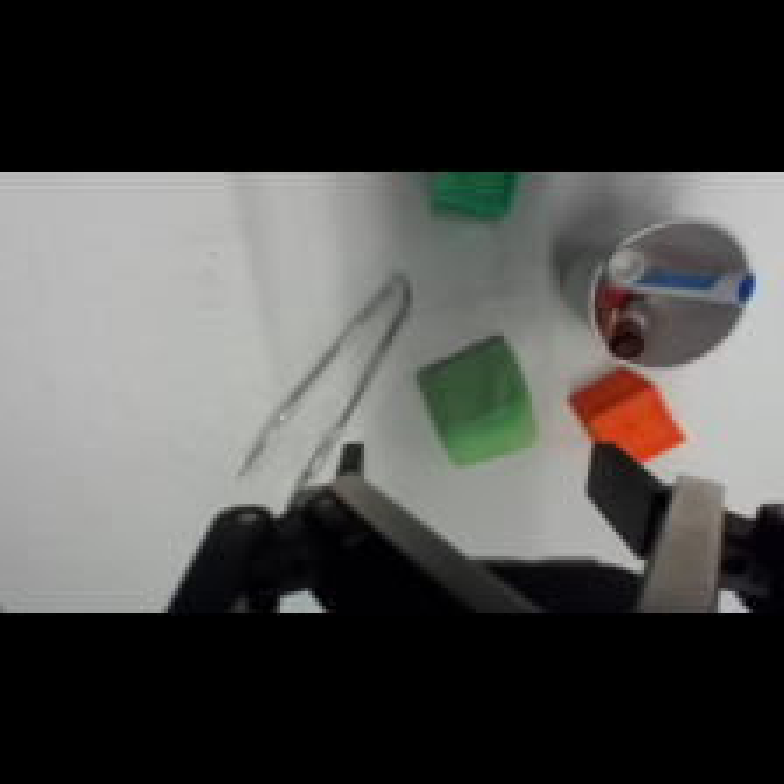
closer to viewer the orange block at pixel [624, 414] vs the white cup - the white cup
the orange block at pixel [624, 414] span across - 5.9 cm
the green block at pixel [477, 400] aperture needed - 8.2 cm
